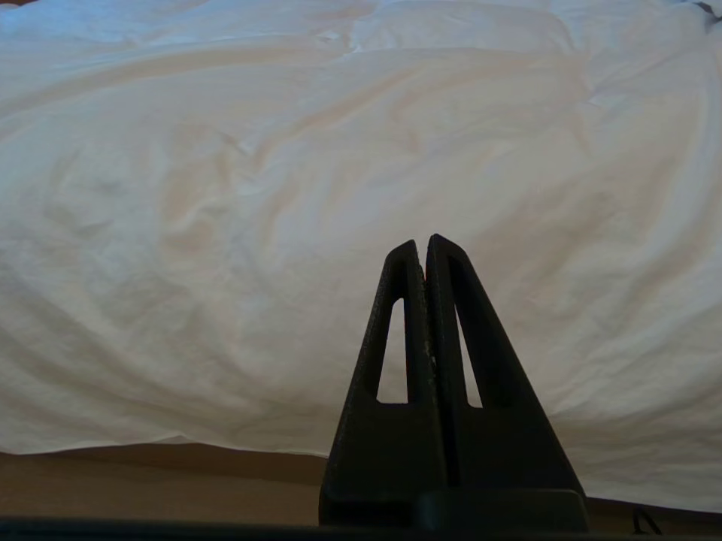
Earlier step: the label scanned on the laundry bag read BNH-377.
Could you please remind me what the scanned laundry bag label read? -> It read BNH-377
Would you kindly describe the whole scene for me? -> A large, wrinkled white cloth fills most of the view, with its lower edge ending above a brownish area. A black gripper with slotted, tapered fingers points up from the bottom of the picture. No separate object is clearly visible lying on the middle of the cloth.
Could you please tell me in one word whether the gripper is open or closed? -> Closed
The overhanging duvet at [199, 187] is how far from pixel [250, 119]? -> Estimated: 10.6 centimetres.
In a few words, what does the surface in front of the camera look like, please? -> Rumpled white bedding-like fabric
